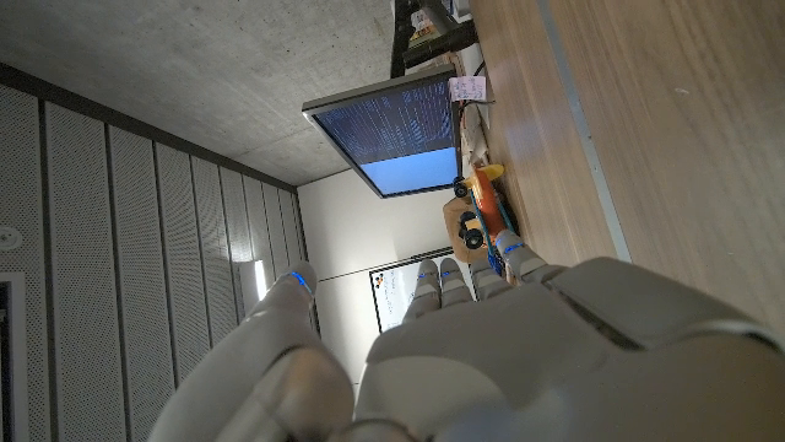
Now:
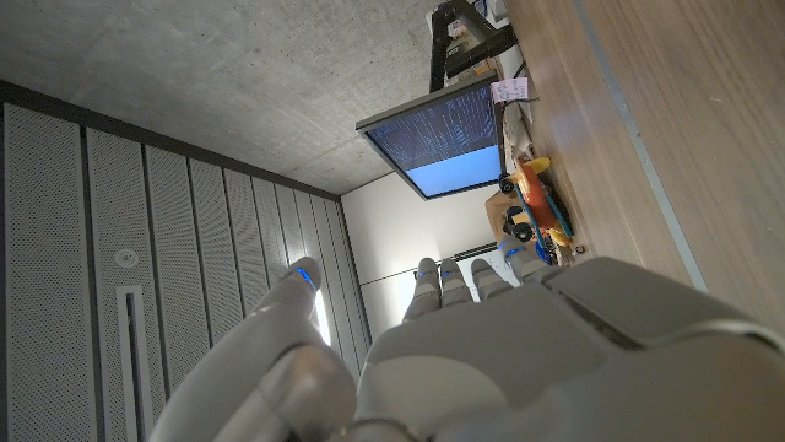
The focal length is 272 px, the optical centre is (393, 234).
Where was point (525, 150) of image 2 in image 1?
[482, 156]
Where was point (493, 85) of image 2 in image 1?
[451, 81]
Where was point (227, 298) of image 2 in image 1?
[148, 292]
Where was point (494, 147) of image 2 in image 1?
[451, 150]
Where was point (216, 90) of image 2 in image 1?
[144, 48]
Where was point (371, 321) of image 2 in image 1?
[322, 321]
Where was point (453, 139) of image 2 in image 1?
[410, 135]
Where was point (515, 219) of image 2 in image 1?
[468, 224]
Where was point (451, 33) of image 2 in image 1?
[415, 24]
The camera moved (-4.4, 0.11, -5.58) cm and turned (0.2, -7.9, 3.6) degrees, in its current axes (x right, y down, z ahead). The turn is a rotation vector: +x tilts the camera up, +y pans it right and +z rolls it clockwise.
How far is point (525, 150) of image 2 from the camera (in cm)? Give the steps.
Same point in image 1: (482, 156)
Lens distortion: small
Without the rotation = (482, 156) rotated by (-0.2, 7.9, -3.6) degrees = (520, 146)
Parallax in x = 520 - 525 = -5 px, too small to triangulate
Depth by eye ≈ 99.4 cm
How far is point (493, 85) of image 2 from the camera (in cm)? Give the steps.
Same point in image 1: (451, 81)
Lens distortion: small, but non-square pixels can throw off triangulation
Depth by eye ≈ 63.3 cm
